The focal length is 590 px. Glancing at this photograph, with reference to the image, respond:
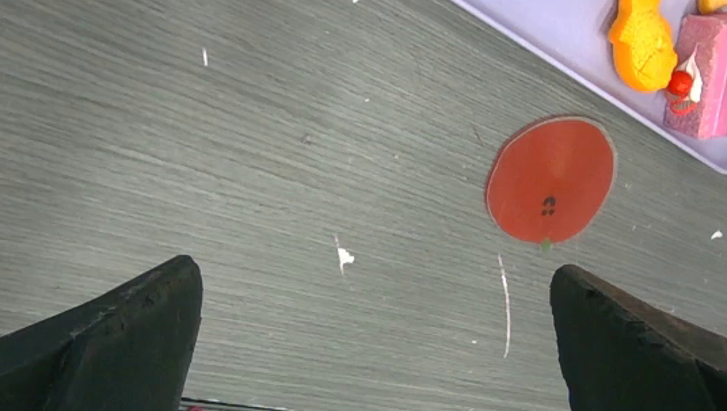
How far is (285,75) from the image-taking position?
0.260 metres

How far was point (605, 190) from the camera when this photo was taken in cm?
35.2

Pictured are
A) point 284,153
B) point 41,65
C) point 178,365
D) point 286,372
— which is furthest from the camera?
point 286,372

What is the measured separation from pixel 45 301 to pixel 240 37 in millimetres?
146

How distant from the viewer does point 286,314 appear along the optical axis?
31.0cm

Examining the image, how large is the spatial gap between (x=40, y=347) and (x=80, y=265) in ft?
0.625

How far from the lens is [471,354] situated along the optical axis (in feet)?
1.208

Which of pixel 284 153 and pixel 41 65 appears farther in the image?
pixel 284 153

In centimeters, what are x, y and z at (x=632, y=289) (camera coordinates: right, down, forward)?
(18.6, 5.8, 39.8)

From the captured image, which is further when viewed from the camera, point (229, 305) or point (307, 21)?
point (229, 305)

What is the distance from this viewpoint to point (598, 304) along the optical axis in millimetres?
115

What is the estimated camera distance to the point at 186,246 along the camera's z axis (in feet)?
0.904

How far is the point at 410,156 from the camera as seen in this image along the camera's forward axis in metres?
0.297

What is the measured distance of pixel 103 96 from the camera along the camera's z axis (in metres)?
0.239

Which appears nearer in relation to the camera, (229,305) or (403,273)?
(229,305)

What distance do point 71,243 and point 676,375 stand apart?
245 millimetres

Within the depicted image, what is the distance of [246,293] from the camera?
296mm

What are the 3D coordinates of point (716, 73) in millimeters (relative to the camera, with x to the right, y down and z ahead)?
(191, -71, 307)

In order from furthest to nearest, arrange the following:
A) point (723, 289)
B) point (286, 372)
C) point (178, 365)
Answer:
point (723, 289), point (286, 372), point (178, 365)

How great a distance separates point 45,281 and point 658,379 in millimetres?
252

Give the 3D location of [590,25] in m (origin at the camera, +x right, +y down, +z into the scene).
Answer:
(0.118, -0.094, 0.299)

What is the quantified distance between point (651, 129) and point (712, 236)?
117 mm

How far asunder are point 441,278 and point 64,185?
0.198 metres
